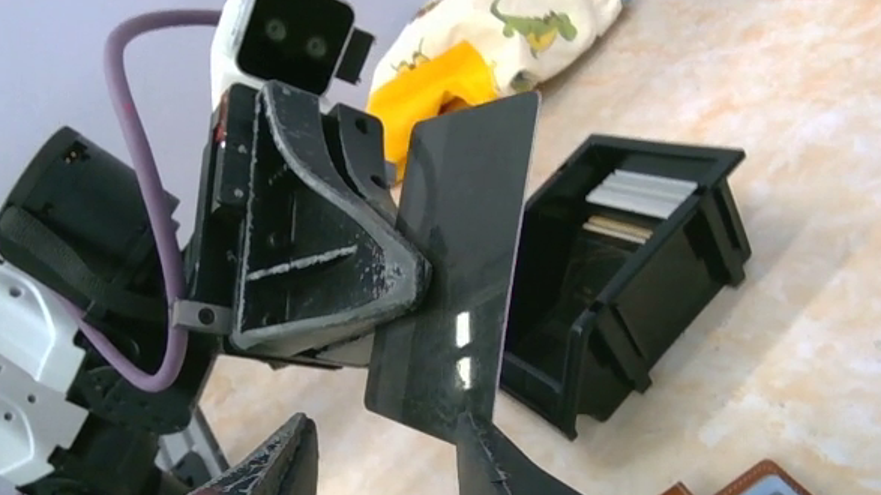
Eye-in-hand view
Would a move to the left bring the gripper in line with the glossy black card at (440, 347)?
nope
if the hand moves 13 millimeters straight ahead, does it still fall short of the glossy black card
yep
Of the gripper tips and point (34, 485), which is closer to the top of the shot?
the gripper tips
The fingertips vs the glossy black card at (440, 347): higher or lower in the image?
lower
